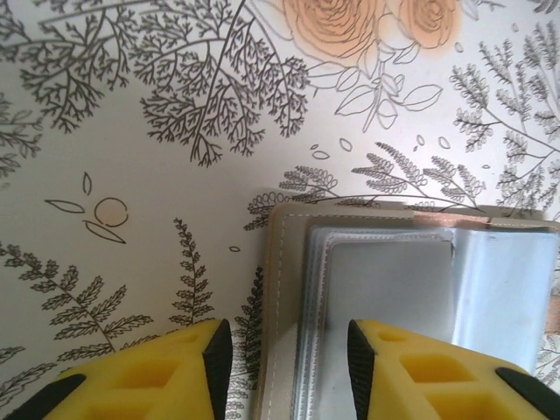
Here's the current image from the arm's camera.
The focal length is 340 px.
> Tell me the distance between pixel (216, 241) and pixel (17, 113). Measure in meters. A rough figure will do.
Roughly 0.05 meters.
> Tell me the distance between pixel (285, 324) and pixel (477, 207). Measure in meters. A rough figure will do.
Roughly 0.10 meters.
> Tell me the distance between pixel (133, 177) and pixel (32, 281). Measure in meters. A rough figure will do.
Roughly 0.03 meters.
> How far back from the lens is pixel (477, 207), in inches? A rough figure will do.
Roughly 6 inches.
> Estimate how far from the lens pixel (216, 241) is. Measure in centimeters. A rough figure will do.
Roughly 10 centimeters.
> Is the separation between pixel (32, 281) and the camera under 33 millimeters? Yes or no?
No.
